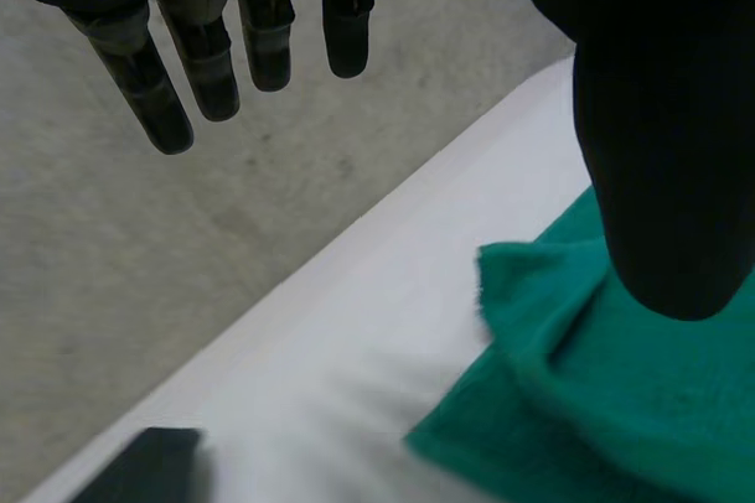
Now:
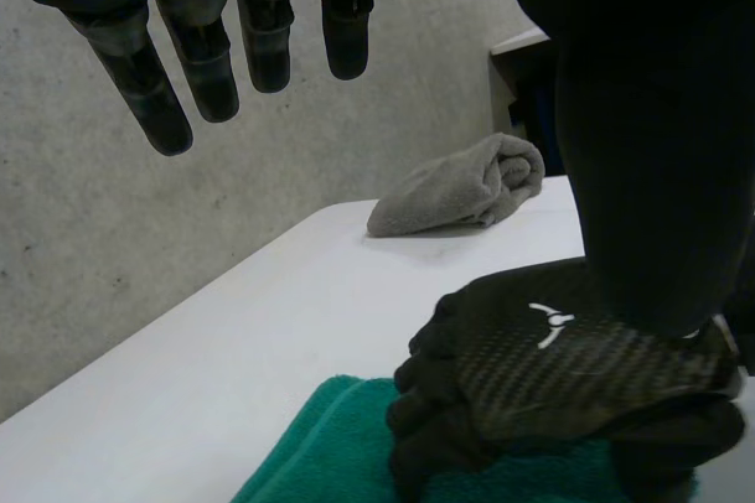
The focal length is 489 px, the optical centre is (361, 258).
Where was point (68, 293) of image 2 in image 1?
[304, 176]
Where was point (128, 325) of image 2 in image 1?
[357, 206]
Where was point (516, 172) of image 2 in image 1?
out of view
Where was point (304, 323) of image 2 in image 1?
[545, 149]
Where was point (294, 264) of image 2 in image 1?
[514, 120]
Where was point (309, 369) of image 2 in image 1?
[566, 173]
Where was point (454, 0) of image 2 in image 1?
out of view
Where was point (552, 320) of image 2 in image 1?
out of view
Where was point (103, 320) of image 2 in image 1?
[336, 201]
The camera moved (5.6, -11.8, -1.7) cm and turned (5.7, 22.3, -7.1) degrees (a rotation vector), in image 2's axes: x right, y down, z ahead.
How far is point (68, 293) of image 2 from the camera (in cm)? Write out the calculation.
Match in image 1: (304, 176)
Lens distortion: small
Without the rotation = (304, 176) rotated by (-5.7, -22.3, 7.1) degrees = (103, 199)
Shift in y = 199 - 293 = -94 px
Pixels from centre = 199 - 258 = -59 px
Depth = (focal length * move down - pixels from centre * move ahead) / shift = (489 * (-11.8) - (-59) * (-1.7)) / (-94) = (-5770.2 - 100.3) / (-94) = -5870.5 / (-94) = 62.5 cm
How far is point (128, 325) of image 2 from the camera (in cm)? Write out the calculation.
Match in image 1: (357, 206)
Lens distortion: small
Without the rotation = (357, 206) rotated by (-5.7, -22.3, 7.1) degrees = (161, 240)
Shift in y = 240 - 325 = -85 px
Pixels from centre = 240 - 258 = -18 px
Depth = (focal length * move down - pixels from centre * move ahead) / shift = (489 * (-11.8) - (-18) * (-1.7)) / (-85) = (-5770.2 - 30.6) / (-85) = -5800.8 / (-85) = 68.2 cm
